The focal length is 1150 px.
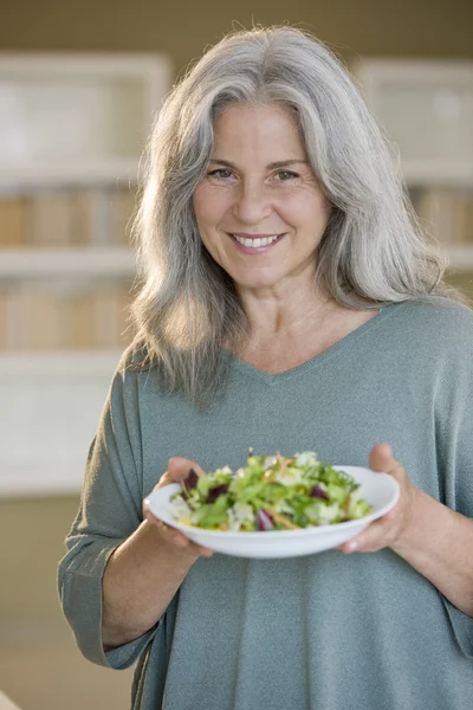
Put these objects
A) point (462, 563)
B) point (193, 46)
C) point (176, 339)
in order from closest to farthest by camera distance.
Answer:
point (462, 563), point (176, 339), point (193, 46)

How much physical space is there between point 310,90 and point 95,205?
348 centimetres

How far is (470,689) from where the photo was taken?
5.49ft

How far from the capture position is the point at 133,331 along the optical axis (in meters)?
4.80

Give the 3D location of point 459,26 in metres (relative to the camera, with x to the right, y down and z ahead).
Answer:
(1.00, -1.47, 5.13)

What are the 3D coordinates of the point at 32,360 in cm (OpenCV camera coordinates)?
(-90, 2, 508)

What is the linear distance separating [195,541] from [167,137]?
717 millimetres

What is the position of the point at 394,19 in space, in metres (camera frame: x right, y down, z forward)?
(0.70, -1.48, 5.08)

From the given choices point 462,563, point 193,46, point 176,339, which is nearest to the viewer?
point 462,563

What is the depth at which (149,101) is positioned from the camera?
500 cm

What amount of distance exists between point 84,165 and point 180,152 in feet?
10.9

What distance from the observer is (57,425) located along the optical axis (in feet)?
17.5

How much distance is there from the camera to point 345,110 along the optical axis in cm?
170

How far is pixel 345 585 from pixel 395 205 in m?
0.59

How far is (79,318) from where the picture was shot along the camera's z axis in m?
5.14

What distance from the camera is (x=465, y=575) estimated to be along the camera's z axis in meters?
1.60

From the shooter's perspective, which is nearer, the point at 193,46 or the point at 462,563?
the point at 462,563

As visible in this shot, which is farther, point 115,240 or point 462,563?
point 115,240

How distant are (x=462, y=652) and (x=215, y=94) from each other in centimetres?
89

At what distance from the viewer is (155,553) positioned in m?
1.62

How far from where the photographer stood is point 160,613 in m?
1.71

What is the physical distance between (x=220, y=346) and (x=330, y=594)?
46 cm

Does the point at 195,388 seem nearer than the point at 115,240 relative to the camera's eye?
Yes
